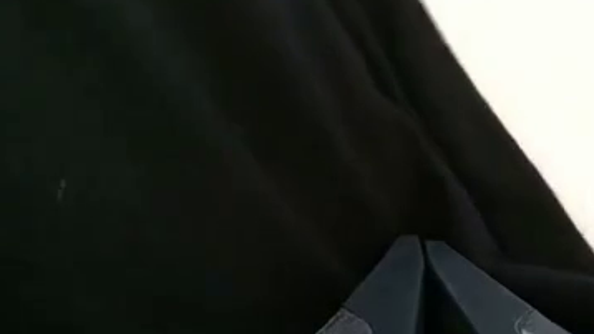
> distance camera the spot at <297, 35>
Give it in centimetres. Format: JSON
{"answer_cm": 12.5}
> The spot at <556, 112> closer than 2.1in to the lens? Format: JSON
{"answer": false}
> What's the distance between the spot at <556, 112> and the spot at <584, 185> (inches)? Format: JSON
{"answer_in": 0.7}
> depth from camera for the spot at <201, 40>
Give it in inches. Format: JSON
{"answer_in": 5.0}
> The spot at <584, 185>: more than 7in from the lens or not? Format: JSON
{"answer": false}
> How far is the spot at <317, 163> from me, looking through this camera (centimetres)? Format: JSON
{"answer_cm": 12.3}
